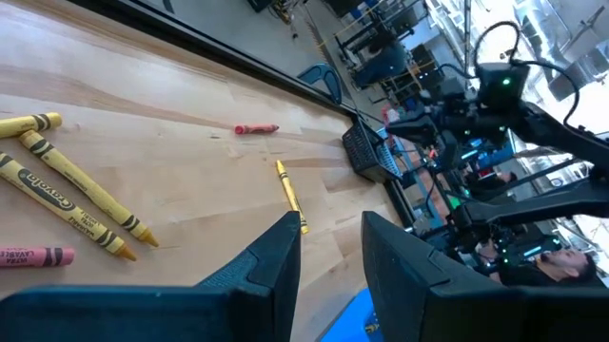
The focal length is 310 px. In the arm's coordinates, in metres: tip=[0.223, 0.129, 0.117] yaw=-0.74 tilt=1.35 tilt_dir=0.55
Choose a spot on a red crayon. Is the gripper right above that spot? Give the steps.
Red crayon: pixel (261, 128)
Spot straight below the gripper: (127, 328)
Offset right in the picture ≈ 0.050 m
Offset up in the picture ≈ 0.253 m
Picture right, in the arm's axes = (cos(yaw), sin(yaw)) = (cos(-0.74), sin(-0.74)) = (0.738, -0.674)
Picture up, in the arm's axes = (-sin(yaw), cos(yaw)) = (0.674, 0.738)
Move = offset right × picture right + offset up × picture up = 0.050 × (0.738, -0.674) + 0.253 × (0.674, 0.738) = (0.207, 0.153) m
Goal = tip + move = (0.223, 0.129) + (0.207, 0.153) = (0.430, 0.282) m
Length of the move = √(0.207² + 0.153²) = 0.257 m
Lined up (within 0.02 m)? 0.257 ≥ 0.02, so no
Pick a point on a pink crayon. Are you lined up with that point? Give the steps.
Pink crayon: pixel (43, 256)
Spot straight below the gripper: (127, 328)
Offset right in the picture ≈ -0.055 m
Offset up in the picture ≈ 0.012 m
Picture right, in the arm's axes = (cos(yaw), sin(yaw)) = (cos(-0.74), sin(-0.74)) = (0.738, -0.674)
Picture up, in the arm's axes = (-sin(yaw), cos(yaw)) = (0.674, 0.738)
Move = offset right × picture right + offset up × picture up = -0.055 × (0.738, -0.674) + 0.012 × (0.674, 0.738) = (-0.033, 0.046) m
Goal = tip + move = (0.223, 0.129) + (-0.033, 0.046) = (0.190, 0.175) m
Length of the move = √((-0.033)² + 0.046²) = 0.057 m
Lined up (within 0.02 m)? 0.057 ≥ 0.02, so no
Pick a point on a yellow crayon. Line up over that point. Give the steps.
Yellow crayon: pixel (36, 143)
Spot straight below the gripper: (127, 328)
Offset right in the picture ≈ -0.090 m
Offset up in the picture ≈ 0.065 m
Picture right, in the arm's axes = (cos(yaw), sin(yaw)) = (cos(-0.74), sin(-0.74)) = (0.738, -0.674)
Picture up, in the arm's axes = (-sin(yaw), cos(yaw)) = (0.674, 0.738)
Move = offset right × picture right + offset up × picture up = -0.090 × (0.738, -0.674) + 0.065 × (0.674, 0.738) = (-0.023, 0.109) m
Goal = tip + move = (0.223, 0.129) + (-0.023, 0.109) = (0.200, 0.238) m
Length of the move = √((-0.023)² + 0.109²) = 0.111 m
Already lined up (within 0.02 m)? 0.111 ≥ 0.02, so no
